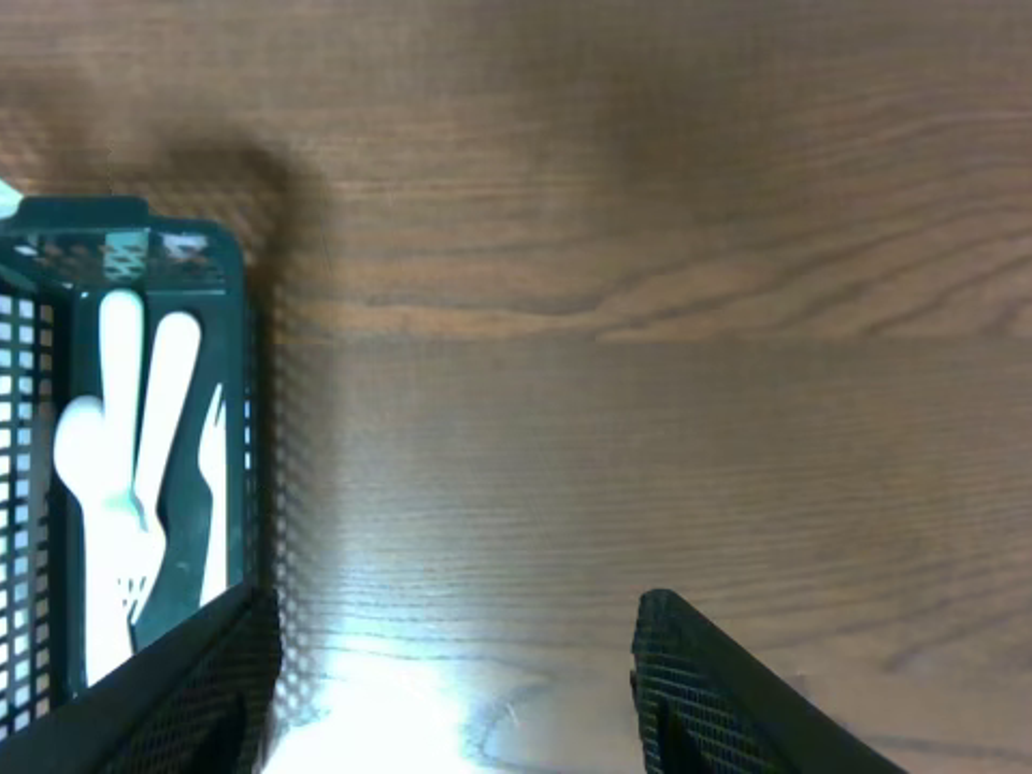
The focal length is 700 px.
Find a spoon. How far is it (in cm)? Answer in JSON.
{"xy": [82, 437], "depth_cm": 35.0}
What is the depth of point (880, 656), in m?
0.369
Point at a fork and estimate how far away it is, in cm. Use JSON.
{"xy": [207, 441], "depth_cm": 36.0}
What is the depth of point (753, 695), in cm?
6.6
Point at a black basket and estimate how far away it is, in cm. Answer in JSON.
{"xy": [35, 265], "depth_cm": 32.0}
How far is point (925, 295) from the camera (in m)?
0.377
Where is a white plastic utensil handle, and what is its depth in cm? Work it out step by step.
Pixel: (179, 330)
Edge pixels: (143, 509), (182, 313)
Apparent span = √((182 - 143)² + (509 - 313)²) = 200 px
Actual span ≈ 10.2 cm
Depth = focal length × actual span / apparent span = 700 × 10.2 / 200 = 35.7 cm
